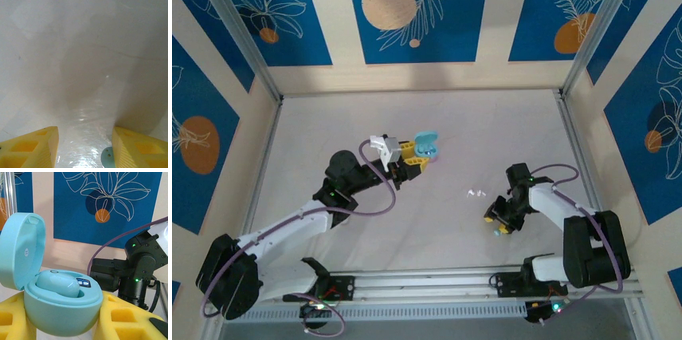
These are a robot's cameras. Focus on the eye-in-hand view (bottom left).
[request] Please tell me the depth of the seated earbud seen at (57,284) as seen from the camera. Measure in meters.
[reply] roughly 0.077 m
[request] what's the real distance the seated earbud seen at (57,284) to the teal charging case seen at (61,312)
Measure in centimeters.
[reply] roughly 1.4 cm
